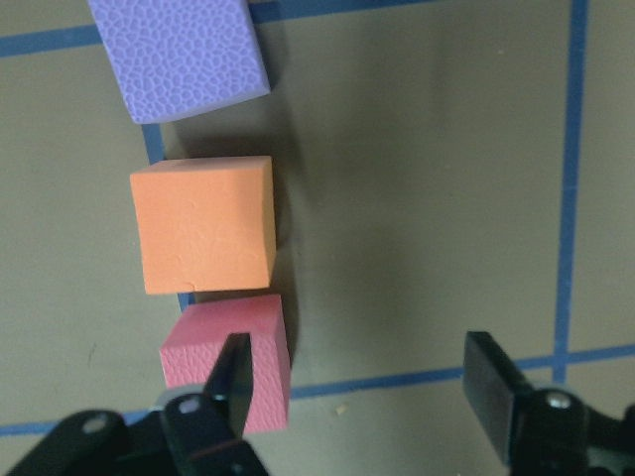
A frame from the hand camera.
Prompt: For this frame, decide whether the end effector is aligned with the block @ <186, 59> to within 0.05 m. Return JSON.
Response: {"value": false}

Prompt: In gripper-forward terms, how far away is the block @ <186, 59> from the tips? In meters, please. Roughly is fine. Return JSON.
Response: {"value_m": 0.05}

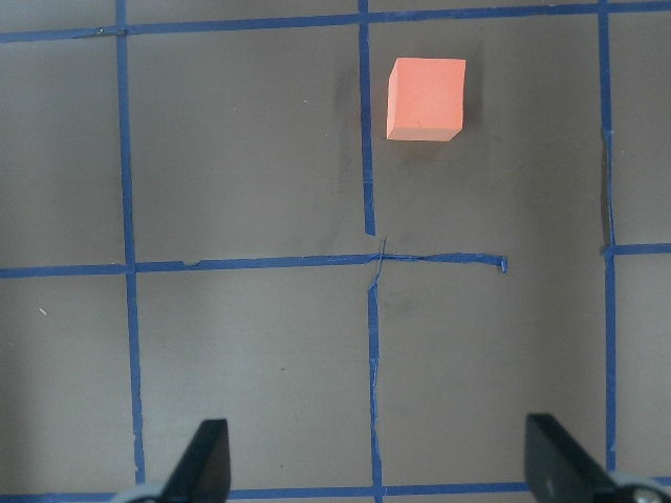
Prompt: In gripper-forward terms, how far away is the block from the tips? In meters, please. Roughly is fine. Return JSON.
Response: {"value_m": 0.28}

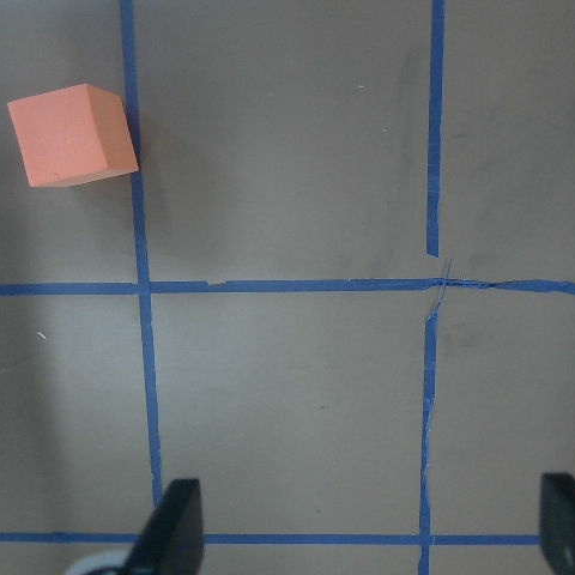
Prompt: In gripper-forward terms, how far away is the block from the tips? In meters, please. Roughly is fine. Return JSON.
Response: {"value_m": 0.24}

